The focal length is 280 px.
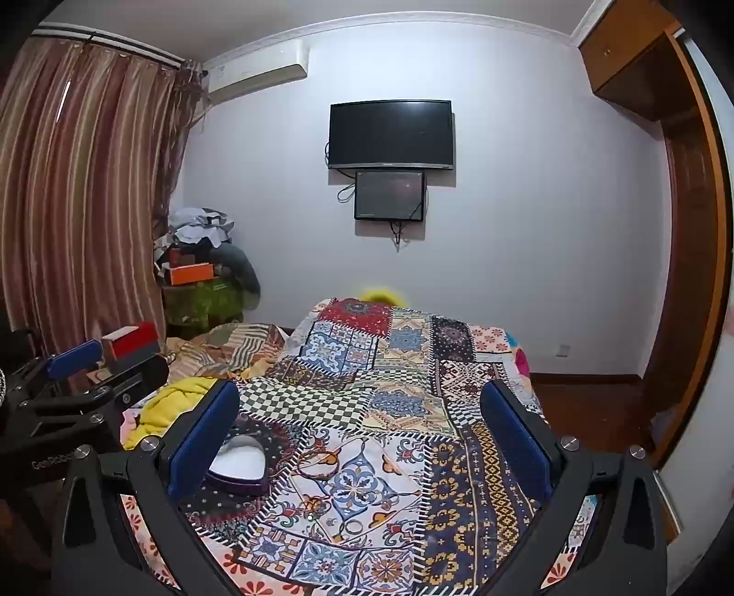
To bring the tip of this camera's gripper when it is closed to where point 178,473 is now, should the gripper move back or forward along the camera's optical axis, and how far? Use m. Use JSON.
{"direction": "back", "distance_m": 0.070}

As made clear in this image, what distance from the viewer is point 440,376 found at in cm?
77.1

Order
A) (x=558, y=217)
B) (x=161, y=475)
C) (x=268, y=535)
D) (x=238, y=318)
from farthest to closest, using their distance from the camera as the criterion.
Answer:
(x=238, y=318) > (x=558, y=217) > (x=268, y=535) > (x=161, y=475)

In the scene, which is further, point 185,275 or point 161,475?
point 185,275

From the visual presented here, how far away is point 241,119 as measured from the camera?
5.545 feet

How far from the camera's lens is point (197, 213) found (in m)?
1.642

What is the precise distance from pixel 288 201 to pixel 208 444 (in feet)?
6.116

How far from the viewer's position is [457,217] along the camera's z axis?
151.6 cm

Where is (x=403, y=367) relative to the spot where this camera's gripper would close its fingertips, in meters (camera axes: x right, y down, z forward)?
(0.128, 0.146, 0.660)

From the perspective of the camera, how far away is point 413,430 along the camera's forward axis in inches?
17.16

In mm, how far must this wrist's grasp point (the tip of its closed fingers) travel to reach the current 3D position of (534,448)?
83

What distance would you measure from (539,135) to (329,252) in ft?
5.126

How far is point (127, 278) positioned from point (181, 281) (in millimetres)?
471

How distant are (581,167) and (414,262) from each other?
51.49 inches

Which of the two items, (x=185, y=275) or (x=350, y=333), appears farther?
(x=185, y=275)

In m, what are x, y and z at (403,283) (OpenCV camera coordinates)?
(0.280, -0.119, 1.703)

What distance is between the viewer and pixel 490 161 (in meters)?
1.375

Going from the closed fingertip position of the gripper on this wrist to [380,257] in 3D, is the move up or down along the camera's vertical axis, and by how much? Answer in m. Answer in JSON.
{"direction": "up", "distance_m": 0.313}

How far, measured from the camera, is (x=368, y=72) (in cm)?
139.6

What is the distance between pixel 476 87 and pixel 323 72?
1019mm

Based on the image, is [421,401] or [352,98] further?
[352,98]

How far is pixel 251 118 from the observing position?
1671 millimetres

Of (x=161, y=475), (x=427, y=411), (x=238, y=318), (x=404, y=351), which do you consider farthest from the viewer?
(x=238, y=318)

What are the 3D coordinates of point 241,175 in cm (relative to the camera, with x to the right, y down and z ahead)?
(-83.8, -92.8, 179.0)

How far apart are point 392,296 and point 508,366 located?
1.020 metres

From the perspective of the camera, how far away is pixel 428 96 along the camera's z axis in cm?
135.8

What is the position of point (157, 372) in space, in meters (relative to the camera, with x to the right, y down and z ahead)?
(-0.111, 0.039, 0.125)
